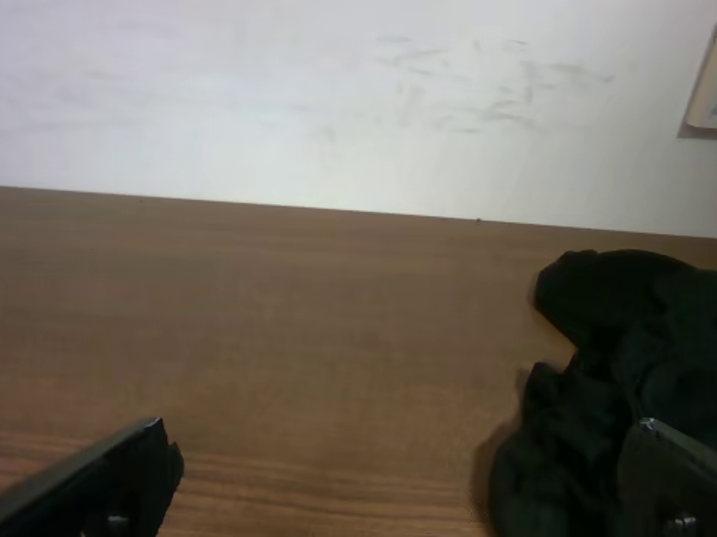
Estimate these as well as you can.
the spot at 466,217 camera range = 61.8 centimeters
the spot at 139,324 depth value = 40.9 centimeters
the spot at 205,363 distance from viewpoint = 36.9 centimeters
